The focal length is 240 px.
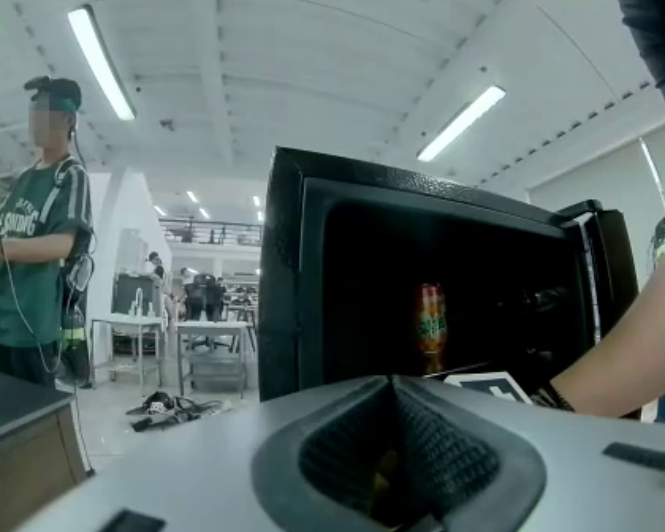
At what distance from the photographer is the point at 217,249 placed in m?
4.696

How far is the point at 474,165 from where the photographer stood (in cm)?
339.4

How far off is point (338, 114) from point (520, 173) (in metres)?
3.095

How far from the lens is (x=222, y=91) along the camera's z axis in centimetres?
219.5

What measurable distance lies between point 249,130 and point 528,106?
3573 mm

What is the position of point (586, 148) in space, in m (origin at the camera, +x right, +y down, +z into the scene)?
(3.387, -1.690, 1.903)

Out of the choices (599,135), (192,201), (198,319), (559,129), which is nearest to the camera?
(599,135)

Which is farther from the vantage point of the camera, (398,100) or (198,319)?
(198,319)

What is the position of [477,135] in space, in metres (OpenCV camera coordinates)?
(1.946, -1.874, 2.673)

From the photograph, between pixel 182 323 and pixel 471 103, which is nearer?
pixel 471 103

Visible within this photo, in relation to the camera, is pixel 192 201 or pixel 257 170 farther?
pixel 192 201

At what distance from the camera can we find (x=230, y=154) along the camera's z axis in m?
3.172

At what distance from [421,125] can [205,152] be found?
3.132 metres

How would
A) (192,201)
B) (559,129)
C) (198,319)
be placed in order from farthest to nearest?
(192,201), (198,319), (559,129)

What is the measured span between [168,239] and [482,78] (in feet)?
19.044

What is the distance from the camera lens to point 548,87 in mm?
1574

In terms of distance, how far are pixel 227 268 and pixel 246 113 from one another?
2911 millimetres

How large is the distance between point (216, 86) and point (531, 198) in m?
4.650

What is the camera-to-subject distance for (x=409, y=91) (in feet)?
7.054

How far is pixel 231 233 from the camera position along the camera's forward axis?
467.6cm

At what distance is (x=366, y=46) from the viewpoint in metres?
1.701

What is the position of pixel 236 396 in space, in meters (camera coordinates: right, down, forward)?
(-1.156, 1.487, 2.597)

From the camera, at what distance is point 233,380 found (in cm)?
295.0
